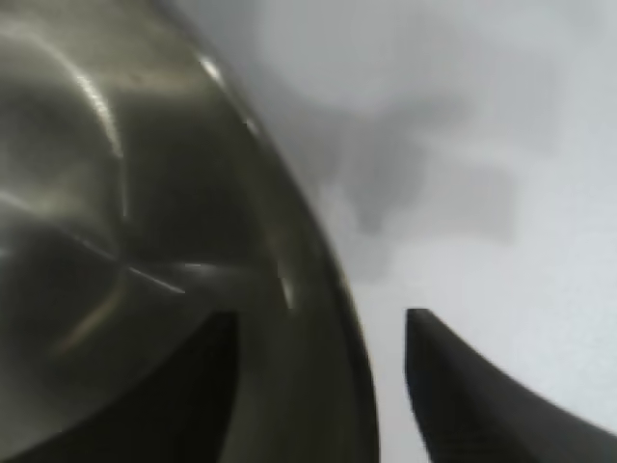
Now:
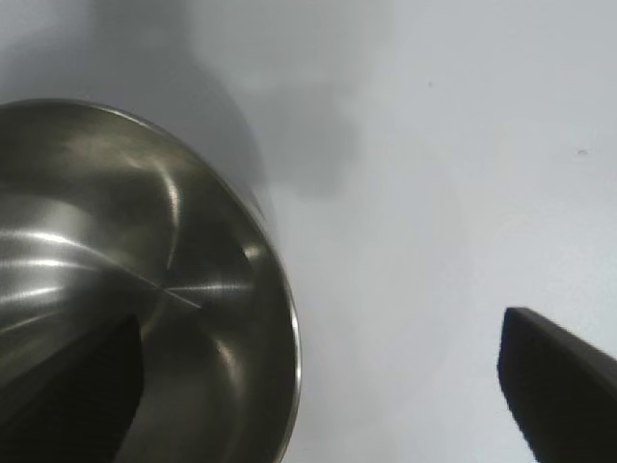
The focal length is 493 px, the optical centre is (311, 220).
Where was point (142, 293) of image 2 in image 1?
[88, 268]
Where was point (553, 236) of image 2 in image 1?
out of view
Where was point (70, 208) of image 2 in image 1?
out of view
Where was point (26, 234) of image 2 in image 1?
out of view
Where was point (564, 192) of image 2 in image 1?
out of view
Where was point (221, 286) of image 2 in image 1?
[213, 269]
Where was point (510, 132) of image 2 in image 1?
out of view
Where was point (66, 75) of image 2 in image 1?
out of view
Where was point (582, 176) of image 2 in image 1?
out of view
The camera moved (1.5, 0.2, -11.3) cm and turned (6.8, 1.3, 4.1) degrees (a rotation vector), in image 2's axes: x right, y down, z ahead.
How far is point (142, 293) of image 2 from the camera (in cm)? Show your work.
Same point in image 1: (88, 268)
Lens distortion: small
Without the rotation = (88, 268) rotated by (-6.8, -1.3, -4.1) degrees = (76, 346)
Disparity in x = 76 - 142 = -66 px
Pixels from centre = 76 - 311 = -235 px
Depth = (focal length × move right - pixels from centre × move ahead) / disparity = (493 × 1.5 - (-235) × (-11.3)) / (-66) = (739.5 - 2655.5) / (-66) = -1916 / (-66) = 29.0 cm
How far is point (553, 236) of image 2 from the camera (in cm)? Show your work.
Same point in image 1: out of view, so can't triangulate
Estimated depth ≈ 26.9 cm
